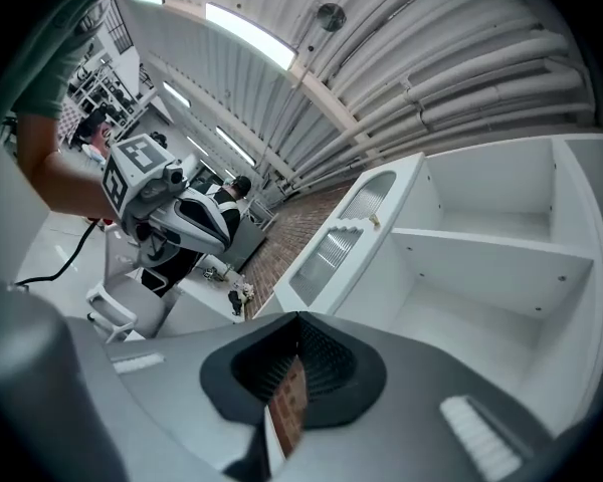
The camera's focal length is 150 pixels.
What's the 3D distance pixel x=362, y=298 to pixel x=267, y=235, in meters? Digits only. 2.671
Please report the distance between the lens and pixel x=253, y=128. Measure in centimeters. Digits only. 258.4
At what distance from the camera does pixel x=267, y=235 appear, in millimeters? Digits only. 2881
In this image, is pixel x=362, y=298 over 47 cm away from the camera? no
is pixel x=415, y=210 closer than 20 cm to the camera no
